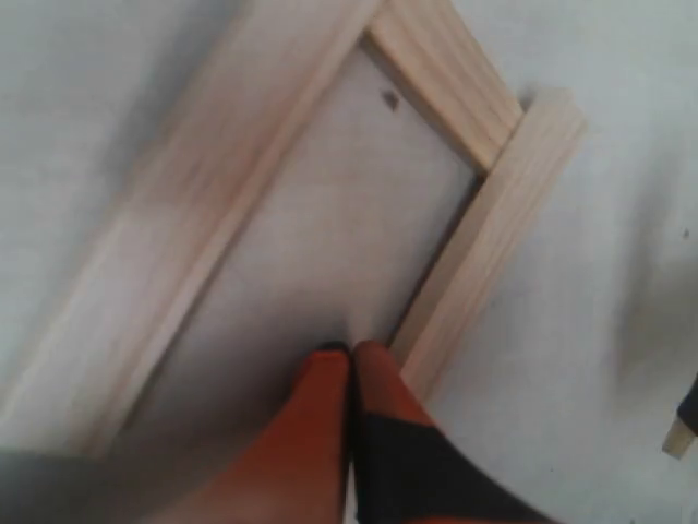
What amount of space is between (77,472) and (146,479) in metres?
0.013

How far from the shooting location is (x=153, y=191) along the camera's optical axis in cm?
8.4

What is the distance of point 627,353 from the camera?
0.803 feet

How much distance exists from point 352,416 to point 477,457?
99 mm

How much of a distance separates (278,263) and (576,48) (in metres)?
0.109

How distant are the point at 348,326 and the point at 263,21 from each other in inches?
2.67

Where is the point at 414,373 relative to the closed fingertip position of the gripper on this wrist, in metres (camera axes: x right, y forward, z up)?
(0.015, 0.011, -0.001)

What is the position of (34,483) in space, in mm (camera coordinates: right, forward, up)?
(-50, 87, -39)

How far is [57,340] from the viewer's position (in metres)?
0.081

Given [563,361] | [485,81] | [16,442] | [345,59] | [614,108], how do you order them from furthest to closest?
[563,361] → [614,108] → [485,81] → [345,59] → [16,442]

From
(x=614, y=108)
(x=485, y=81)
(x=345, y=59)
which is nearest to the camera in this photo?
(x=345, y=59)

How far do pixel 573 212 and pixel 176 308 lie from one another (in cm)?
13.6

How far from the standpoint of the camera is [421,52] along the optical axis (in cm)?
11.0

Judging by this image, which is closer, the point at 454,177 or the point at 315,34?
the point at 315,34

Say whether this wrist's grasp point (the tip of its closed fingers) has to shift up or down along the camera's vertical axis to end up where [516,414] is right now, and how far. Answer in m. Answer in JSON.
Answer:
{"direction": "down", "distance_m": 0.031}

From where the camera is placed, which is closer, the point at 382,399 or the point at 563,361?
the point at 382,399

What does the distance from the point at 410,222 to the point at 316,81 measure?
4.5 cm

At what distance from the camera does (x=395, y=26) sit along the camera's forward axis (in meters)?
0.105

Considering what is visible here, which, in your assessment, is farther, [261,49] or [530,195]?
[530,195]

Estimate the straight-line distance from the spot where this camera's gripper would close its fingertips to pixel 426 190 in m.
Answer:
0.048

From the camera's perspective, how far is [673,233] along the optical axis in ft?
0.781

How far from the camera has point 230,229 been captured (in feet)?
0.305

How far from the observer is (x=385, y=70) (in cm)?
11.0

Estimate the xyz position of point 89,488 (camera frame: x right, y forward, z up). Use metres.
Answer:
(-0.044, 0.093, -0.043)

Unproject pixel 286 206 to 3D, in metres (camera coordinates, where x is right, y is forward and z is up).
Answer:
(-0.012, 0.103, 0.006)

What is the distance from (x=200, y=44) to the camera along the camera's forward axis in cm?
8.6

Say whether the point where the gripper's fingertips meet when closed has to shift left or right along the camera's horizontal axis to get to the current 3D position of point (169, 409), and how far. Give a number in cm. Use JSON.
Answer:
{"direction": "left", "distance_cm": 3.4}
